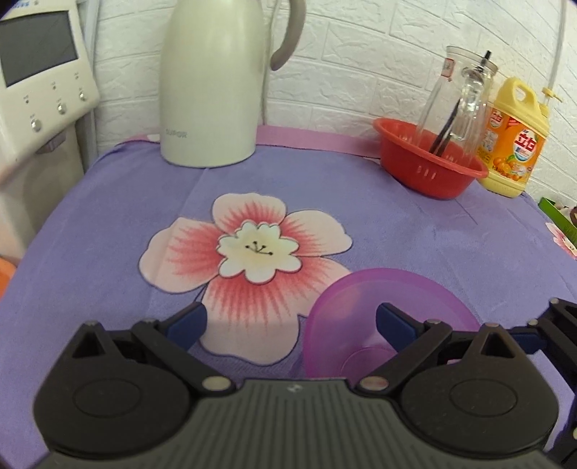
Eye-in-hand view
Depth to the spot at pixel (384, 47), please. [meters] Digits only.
0.334
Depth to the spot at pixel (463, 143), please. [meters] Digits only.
0.321
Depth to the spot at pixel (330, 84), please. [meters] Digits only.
0.373
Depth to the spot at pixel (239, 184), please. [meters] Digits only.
0.271
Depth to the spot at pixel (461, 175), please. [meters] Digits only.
0.284
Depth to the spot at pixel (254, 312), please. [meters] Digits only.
0.159
